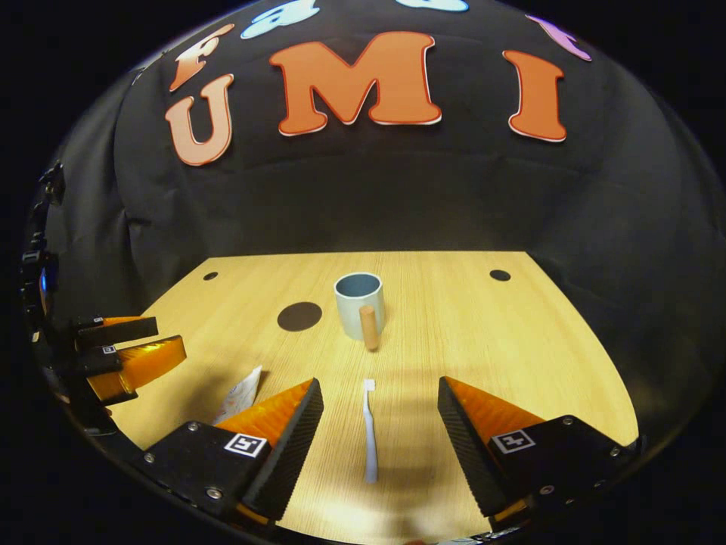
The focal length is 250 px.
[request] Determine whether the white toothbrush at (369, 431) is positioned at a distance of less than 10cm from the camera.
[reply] No.
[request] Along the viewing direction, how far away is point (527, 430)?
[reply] 6.4cm.
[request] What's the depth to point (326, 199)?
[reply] 66.5cm.
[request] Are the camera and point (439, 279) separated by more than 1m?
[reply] No.
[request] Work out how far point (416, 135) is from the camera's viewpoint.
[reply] 51.2cm.
